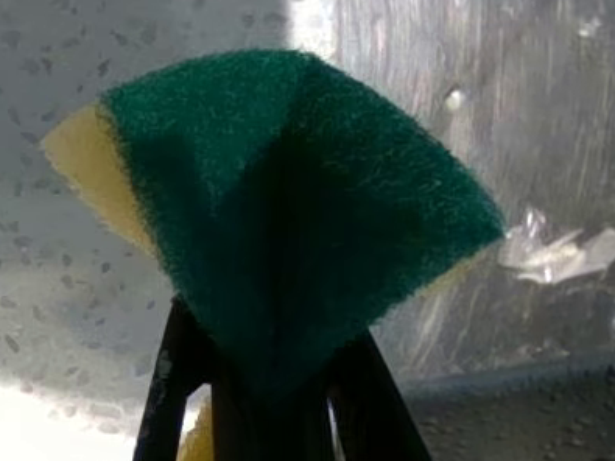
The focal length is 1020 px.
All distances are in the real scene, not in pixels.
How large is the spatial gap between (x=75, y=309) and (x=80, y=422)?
0.083 ft

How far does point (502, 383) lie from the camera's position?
0.50 m

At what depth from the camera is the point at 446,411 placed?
47.7 cm

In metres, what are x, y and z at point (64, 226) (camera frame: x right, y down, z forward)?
(-0.046, -0.001, 0.191)

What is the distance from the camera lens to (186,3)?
187 millimetres

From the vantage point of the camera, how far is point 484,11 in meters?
0.46

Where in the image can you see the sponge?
[277,197]

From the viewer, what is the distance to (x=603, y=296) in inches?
20.00

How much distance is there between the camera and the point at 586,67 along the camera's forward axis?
1.567ft

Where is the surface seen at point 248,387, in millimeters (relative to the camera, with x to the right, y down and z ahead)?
(-6, 16, 101)

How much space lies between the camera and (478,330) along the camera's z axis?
49.1cm

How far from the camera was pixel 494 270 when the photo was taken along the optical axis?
1.599ft
